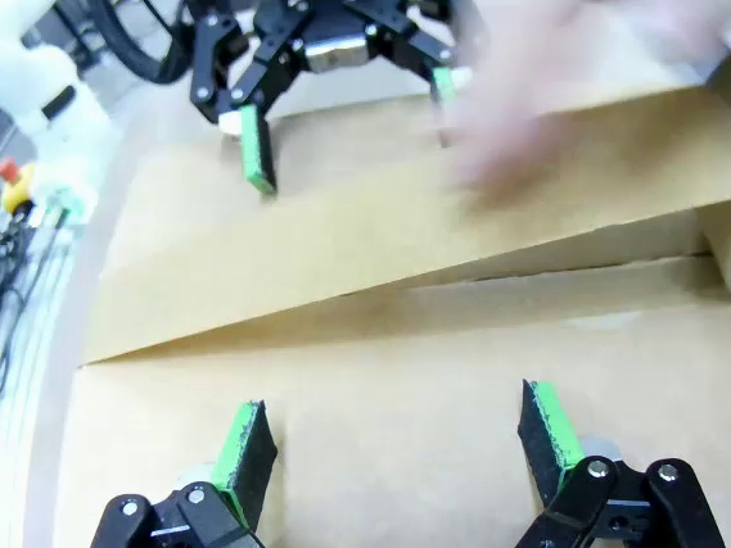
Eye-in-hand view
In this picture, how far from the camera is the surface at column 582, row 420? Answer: About 138 millimetres
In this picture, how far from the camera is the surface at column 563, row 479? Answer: About 96 millimetres
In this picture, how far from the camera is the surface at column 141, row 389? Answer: About 177 millimetres
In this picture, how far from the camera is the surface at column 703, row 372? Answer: About 136 millimetres
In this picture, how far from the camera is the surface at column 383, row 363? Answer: About 165 millimetres
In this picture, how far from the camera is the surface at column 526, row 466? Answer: About 134 millimetres
